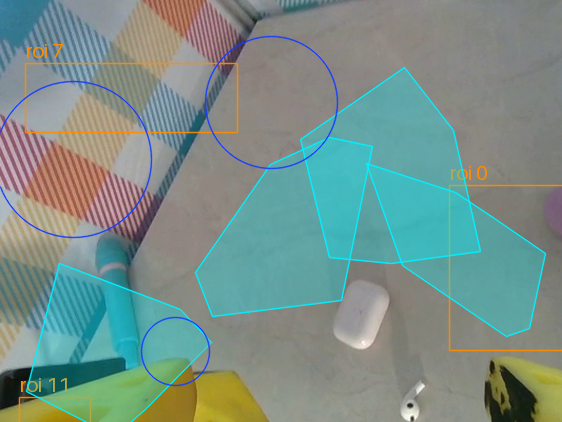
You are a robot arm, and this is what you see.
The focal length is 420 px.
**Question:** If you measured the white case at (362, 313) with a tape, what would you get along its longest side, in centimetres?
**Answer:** I'd guess 5.9 centimeters.

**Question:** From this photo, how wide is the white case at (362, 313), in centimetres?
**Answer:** Roughly 4.1 centimeters.

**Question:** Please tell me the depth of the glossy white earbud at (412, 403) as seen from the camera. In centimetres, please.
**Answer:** 32.1 centimeters from the camera.

